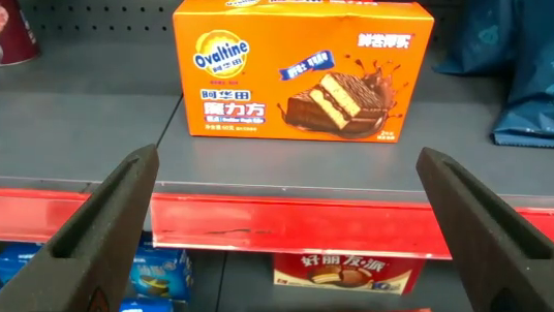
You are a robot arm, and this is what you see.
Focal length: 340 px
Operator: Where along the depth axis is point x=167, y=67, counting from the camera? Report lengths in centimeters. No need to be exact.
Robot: 46 cm.
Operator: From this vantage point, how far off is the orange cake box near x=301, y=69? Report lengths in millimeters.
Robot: Estimated at 300 mm.
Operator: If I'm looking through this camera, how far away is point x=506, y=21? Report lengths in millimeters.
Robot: Roughly 386 mm from the viewpoint.
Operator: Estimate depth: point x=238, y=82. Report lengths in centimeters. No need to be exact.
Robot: Around 31 cm.
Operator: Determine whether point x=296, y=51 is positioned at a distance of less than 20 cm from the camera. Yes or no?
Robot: No
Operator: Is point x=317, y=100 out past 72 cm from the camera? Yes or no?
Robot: No
